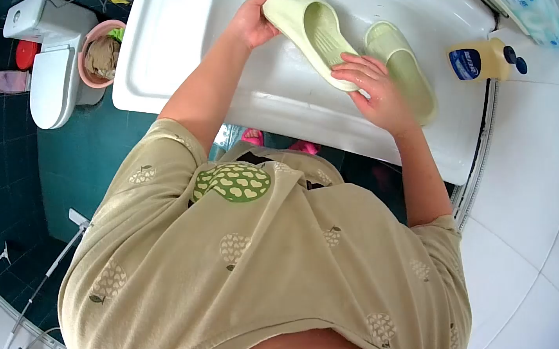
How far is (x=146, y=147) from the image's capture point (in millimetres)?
245

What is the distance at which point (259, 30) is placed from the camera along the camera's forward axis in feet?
1.202

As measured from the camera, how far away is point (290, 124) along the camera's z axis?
0.410m

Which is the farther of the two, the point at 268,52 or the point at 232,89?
the point at 268,52

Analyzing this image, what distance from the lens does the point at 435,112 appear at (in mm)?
431

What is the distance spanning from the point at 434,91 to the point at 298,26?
0.322 meters

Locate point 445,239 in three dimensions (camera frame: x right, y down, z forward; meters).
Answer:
(0.238, 0.089, 0.275)

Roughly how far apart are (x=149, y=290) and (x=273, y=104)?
0.350 meters

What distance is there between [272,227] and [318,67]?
0.267 metres

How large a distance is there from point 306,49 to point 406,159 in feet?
0.779

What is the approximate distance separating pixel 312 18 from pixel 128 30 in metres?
0.346

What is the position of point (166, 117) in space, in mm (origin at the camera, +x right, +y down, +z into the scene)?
(-146, -76, 284)

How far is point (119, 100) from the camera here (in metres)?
0.367

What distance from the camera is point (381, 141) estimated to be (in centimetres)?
42.3

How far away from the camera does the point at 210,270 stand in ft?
0.493

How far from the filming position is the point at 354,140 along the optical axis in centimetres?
42.0

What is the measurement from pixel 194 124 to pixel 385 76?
11.42 inches

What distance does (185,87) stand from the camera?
1.003 feet

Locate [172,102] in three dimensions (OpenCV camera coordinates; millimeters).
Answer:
(-142, -99, 295)
